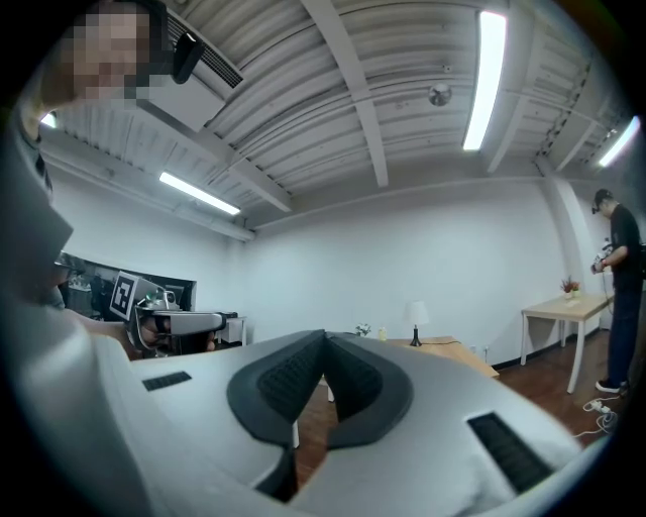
- how far away is pixel (422, 171) from pixel (189, 180)
Answer in m. Leave out the unit.
= 3.61
- Estimate the real-world distance between pixel (357, 256) and pixel (230, 182). Answer in m. Leave out the unit.
= 2.36
- Camera distance of pixel (254, 173), in m? Leave out the unit.
= 1.89
